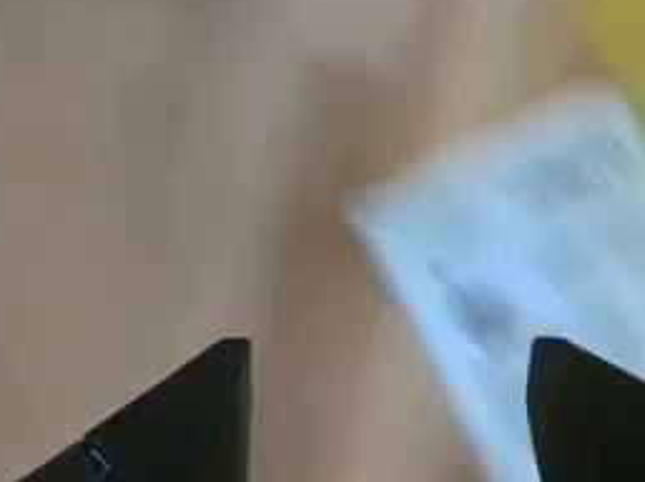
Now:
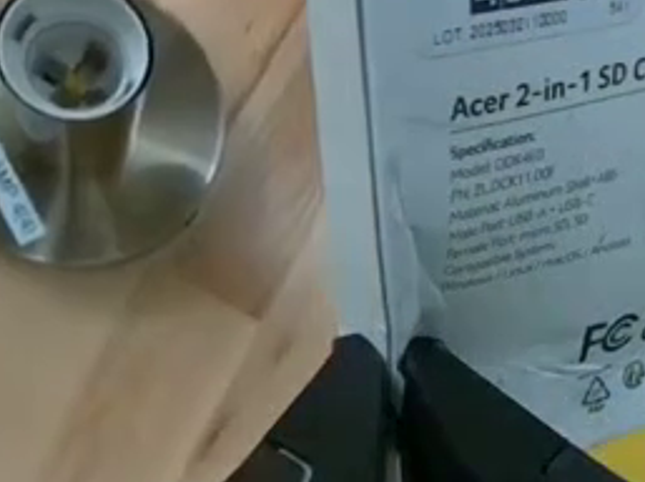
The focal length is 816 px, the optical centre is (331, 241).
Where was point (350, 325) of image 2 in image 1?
moved
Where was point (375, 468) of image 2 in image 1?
on the gripper
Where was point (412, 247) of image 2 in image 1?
moved
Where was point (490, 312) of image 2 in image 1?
moved
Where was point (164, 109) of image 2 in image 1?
out of view
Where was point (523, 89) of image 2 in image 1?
out of view
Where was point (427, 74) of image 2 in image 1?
out of view
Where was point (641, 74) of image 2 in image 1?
out of view
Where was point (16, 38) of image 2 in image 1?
out of view
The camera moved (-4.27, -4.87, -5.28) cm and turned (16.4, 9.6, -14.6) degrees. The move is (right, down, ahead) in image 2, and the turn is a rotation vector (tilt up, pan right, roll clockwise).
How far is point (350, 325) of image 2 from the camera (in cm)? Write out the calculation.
Match in image 1: it moved, so can't triangulate
Depth ≈ 10.2 cm
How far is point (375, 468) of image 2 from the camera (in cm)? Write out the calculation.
Match in image 1: it moves with the camera, so can't triangulate
Depth ≈ 7.1 cm
